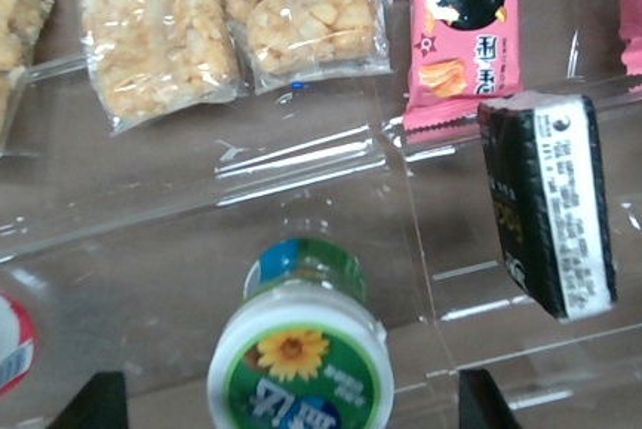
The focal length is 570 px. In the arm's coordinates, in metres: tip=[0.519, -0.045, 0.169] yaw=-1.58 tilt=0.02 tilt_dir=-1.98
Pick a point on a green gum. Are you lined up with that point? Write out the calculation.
Green gum: at (300, 377)
Where the gripper would land: (299, 363)
Gap right in the image ≈ 0.000 m
Gap up in the image ≈ -0.005 m
Image right, in the arm's axes = (cos(yaw), sin(yaw)) = (cos(-1.58), sin(-1.58)) = (-0.009, -1.000)
Image up, in the arm's axes = (-sin(yaw), cos(yaw)) = (1.000, -0.009)
Move = gap right × image right + gap up × image up = 0.000 × (-0.009, -1.000) + (-0.005) × (1.000, -0.009) = (-0.005, 0.000) m
Goal = tip + move = (0.519, -0.045) + (-0.005, 0.000) = (0.514, -0.045) m
Distance to move = √((-0.005)² + 0.000²) = 0.005 m
Lined up (within 0.02 m)? 0.005 < 0.02, so yes
